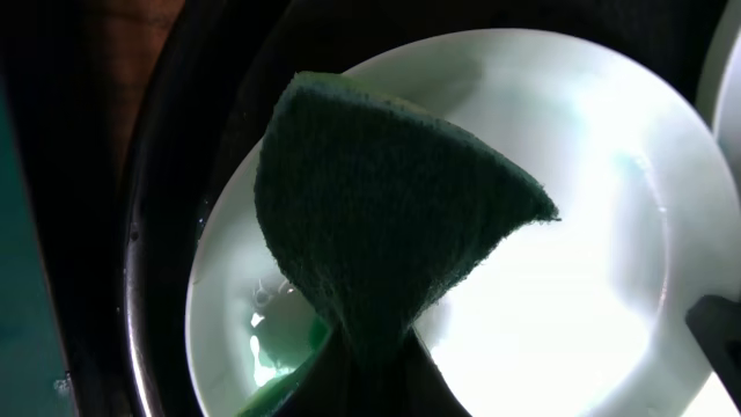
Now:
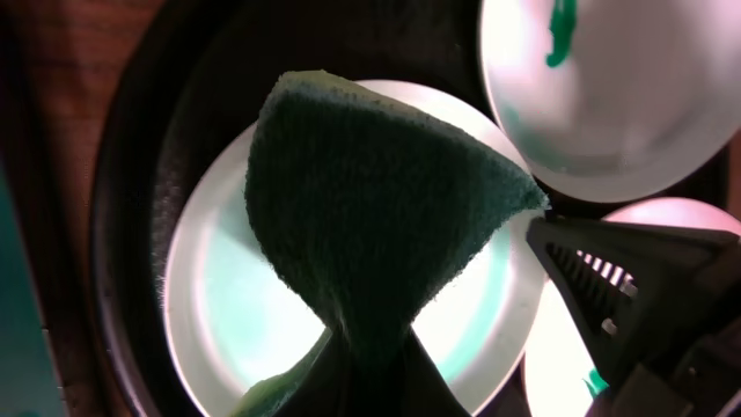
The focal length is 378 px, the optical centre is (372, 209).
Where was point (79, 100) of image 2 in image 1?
[142, 66]
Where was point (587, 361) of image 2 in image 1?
out of view
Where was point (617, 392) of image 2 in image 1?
out of view
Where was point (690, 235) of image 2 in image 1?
out of view
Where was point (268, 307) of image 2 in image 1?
hidden
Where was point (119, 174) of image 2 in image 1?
[182, 167]
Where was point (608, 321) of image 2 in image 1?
out of view
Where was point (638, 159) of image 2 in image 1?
out of view
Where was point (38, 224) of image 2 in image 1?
[88, 216]
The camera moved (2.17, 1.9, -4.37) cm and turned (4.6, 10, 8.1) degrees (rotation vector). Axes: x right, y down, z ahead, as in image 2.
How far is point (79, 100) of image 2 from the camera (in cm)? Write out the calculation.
Match in image 1: (142, 66)
Lens distortion: small
Corrected for the turn = (142, 66) rotated by (-4.6, -10, -8.1) degrees = (29, 125)
Shift in x = 29 - 79 = -50 px
Pixels from centre = 29 - 372 = -343 px
Depth = (focal length · move right - pixels from centre · move ahead) / shift = (378 · 2.17 - (-343) · (-4.37)) / (-50) = (820.26 - 1498.91) / (-50) = -678.65 / (-50) = 13.6 cm
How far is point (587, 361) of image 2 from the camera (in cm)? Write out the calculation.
Match in image 1: out of view, so can't triangulate
Estimated depth ≈ 24.8 cm
